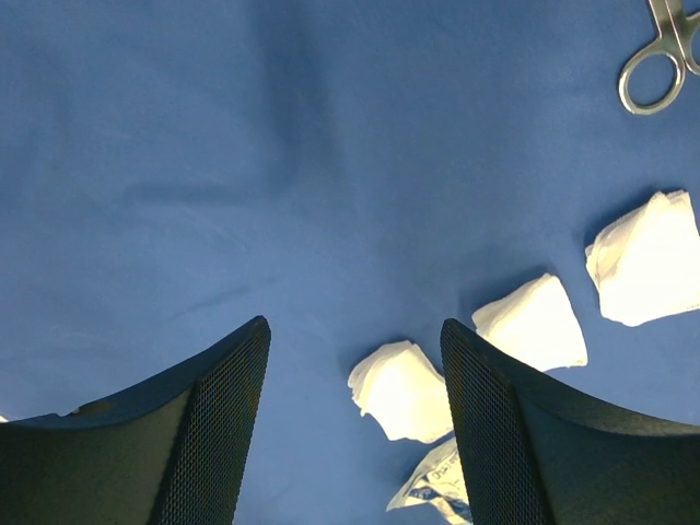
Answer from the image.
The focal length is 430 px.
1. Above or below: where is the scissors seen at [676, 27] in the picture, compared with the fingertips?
above
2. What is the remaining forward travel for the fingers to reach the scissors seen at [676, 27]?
105 mm
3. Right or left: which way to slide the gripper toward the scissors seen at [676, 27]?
right
